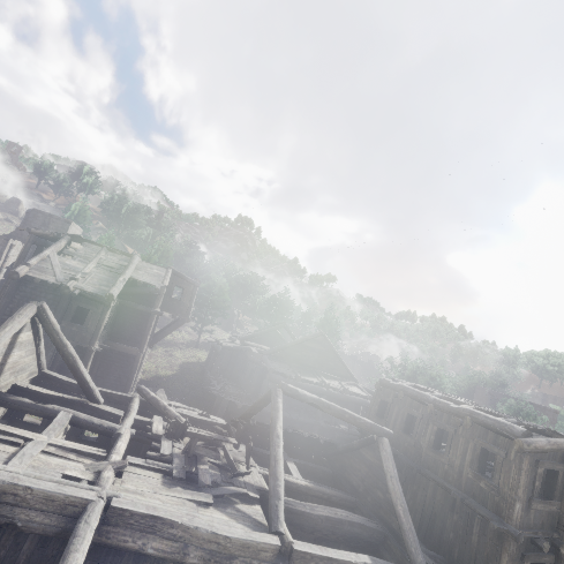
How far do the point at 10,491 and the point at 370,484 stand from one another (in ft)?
38.6

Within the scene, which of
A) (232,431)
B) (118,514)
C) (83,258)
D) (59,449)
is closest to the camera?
(118,514)

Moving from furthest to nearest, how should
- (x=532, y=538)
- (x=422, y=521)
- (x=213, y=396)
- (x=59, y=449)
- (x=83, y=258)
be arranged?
(x=213, y=396), (x=83, y=258), (x=422, y=521), (x=532, y=538), (x=59, y=449)

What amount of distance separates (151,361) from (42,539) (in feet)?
90.2

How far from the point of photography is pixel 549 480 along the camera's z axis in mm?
12896

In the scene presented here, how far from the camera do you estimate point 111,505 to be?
8631 millimetres

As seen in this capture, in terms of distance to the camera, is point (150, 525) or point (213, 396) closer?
point (150, 525)

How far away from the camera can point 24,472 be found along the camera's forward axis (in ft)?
28.6

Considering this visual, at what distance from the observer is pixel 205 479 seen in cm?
1143

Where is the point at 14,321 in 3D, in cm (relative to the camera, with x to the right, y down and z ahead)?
(-845, 125, 1169)

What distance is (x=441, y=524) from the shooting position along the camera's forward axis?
14.3 metres

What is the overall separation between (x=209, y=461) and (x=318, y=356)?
18105 mm

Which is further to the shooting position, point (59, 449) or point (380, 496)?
point (380, 496)

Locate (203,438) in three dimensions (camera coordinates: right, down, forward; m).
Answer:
(-2.94, 5.86, 14.04)

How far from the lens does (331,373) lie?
30.3m

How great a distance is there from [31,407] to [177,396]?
17.9 meters

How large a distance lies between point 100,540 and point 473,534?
11.8 meters

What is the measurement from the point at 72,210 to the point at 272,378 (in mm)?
48014

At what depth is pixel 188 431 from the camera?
1388 centimetres

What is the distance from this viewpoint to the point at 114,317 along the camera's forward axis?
25106 millimetres

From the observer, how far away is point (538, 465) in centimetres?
1243

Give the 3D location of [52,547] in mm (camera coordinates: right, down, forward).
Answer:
(-4992, 5764, 8267)

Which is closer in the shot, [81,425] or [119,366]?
[81,425]
